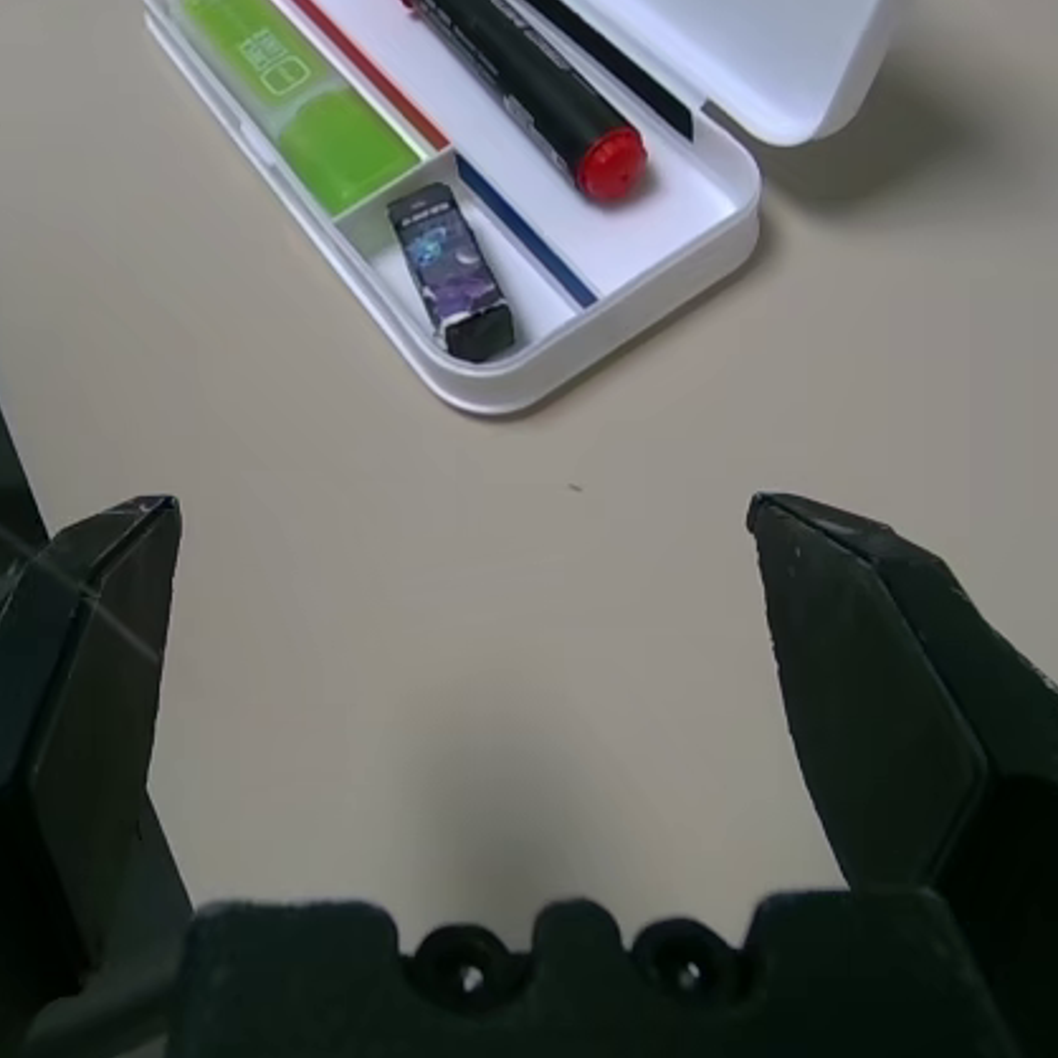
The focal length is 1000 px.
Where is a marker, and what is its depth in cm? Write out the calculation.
Position in the image: (550, 102)
Edges: (479, 75), (529, 25)
Apparent size = √((529 − 479)² + (75 − 25)²) = 71 px
True size ≈ 1.6 cm
Distance from the camera = focal length × true size / apparent size = 1000 × 1.6 / 71 = 22.5 cm
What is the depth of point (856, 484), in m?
0.19
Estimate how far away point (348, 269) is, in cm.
23.4
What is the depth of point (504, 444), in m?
0.21
